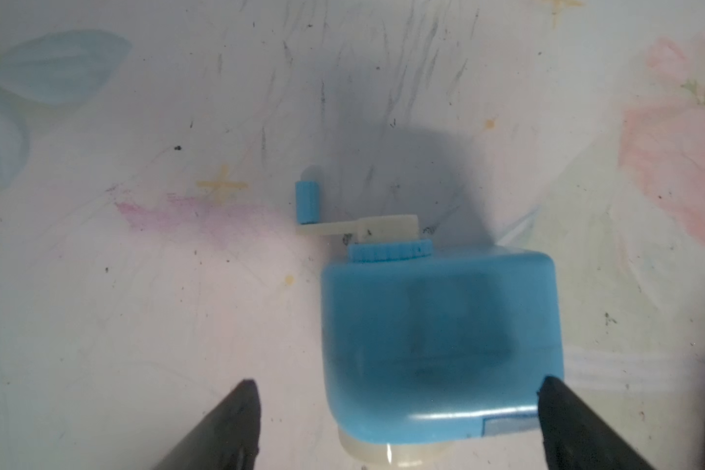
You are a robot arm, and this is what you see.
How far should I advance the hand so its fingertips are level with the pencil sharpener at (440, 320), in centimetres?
2.1 centimetres.

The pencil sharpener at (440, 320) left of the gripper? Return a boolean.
False

